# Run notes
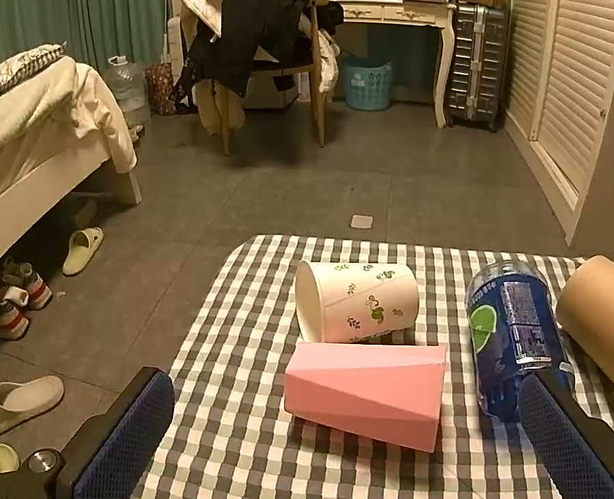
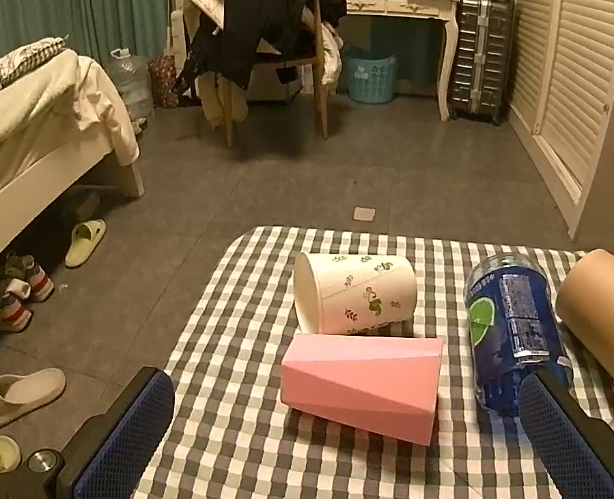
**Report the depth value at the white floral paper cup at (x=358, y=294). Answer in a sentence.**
From where the picture was taken, the white floral paper cup at (x=358, y=294) is about 0.9 ft away.

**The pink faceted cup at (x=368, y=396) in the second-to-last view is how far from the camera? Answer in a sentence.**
Looking through the camera, the pink faceted cup at (x=368, y=396) in the second-to-last view is about 0.7 ft away.

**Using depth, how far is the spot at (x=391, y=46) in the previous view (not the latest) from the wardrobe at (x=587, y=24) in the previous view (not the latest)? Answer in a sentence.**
The spot at (x=391, y=46) in the previous view (not the latest) and the wardrobe at (x=587, y=24) in the previous view (not the latest) are 4.5 ft apart.

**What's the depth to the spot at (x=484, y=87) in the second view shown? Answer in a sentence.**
The range from the camera to the spot at (x=484, y=87) in the second view shown is 6.6 ft.

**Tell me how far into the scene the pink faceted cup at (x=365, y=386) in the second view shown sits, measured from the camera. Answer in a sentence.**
The photo places the pink faceted cup at (x=365, y=386) in the second view shown at a depth of 0.7 ft.

